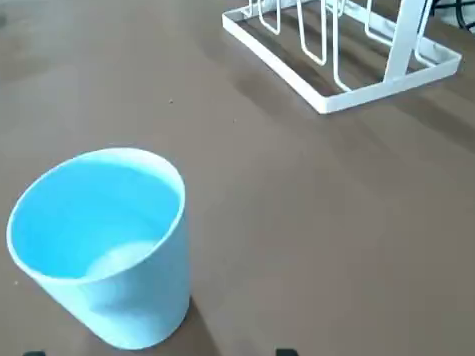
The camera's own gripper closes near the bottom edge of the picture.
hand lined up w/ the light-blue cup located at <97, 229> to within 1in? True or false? false
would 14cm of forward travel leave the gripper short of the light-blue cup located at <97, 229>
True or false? false
